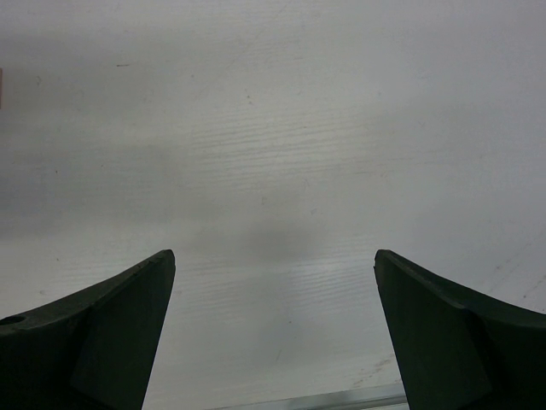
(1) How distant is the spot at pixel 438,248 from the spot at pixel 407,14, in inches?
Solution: 7.0
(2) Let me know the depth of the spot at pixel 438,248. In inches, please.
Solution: 10.1
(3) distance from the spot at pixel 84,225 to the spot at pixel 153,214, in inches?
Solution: 2.0
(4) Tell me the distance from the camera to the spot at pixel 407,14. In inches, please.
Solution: 9.8
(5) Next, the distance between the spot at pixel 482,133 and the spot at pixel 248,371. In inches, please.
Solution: 10.1
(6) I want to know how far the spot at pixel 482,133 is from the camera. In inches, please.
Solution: 10.1
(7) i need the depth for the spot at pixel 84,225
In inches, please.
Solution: 9.6
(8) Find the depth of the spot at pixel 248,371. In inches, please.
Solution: 10.0
